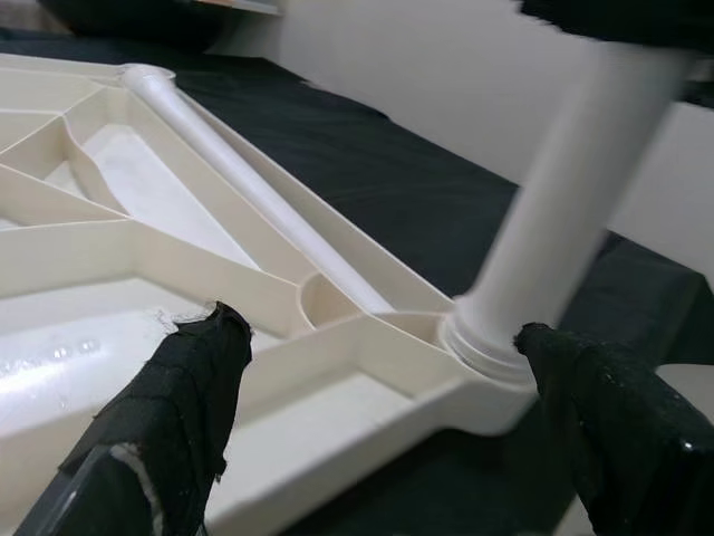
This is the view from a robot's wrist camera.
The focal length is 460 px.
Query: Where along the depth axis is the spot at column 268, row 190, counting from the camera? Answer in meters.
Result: That's 0.340 m.
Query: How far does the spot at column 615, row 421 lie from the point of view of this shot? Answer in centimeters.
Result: Roughly 7.2 cm.
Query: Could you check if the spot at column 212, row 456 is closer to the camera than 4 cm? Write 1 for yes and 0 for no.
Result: 0
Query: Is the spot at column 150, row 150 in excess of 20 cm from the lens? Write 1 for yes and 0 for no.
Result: 1
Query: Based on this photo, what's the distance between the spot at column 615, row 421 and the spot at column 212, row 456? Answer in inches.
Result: Just about 2.6 in.
